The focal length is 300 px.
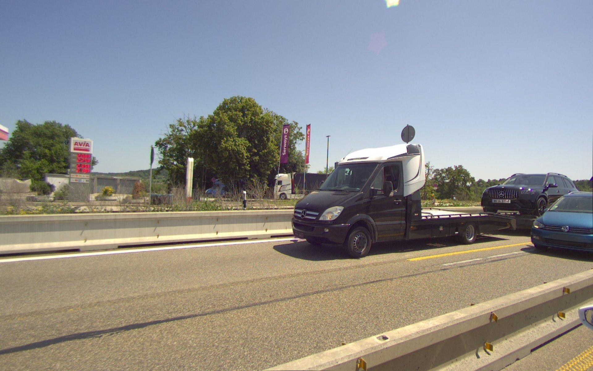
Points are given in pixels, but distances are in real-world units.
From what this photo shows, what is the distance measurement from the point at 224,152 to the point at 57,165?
34619 millimetres

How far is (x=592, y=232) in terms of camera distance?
293 inches

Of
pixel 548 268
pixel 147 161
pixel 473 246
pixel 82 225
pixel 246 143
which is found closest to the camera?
pixel 548 268

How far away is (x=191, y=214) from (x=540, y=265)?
8145 millimetres

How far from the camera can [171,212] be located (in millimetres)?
7830

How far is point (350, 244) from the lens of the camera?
321 inches

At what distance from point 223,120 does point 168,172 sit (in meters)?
22.7

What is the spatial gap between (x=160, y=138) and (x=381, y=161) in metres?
52.1

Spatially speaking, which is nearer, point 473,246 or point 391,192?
point 391,192

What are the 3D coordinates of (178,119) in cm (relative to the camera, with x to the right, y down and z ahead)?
(-1914, -1041, 4823)

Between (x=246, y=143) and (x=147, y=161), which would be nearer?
(x=147, y=161)

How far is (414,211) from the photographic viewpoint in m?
7.71

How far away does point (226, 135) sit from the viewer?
28779 millimetres

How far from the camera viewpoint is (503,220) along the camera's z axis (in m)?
10.2

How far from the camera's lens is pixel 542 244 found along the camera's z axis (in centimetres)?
890

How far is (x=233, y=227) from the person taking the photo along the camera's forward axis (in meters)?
8.72

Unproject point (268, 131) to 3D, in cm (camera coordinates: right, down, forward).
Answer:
(-312, -564, 3167)

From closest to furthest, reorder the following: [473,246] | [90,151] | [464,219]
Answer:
[473,246]
[464,219]
[90,151]

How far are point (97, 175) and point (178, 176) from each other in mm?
11664

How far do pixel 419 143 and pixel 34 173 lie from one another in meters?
52.7

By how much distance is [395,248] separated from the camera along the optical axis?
782cm

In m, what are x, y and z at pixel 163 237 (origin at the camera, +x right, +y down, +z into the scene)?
(-3.44, 1.22, 7.74)

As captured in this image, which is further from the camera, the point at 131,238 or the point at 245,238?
the point at 245,238
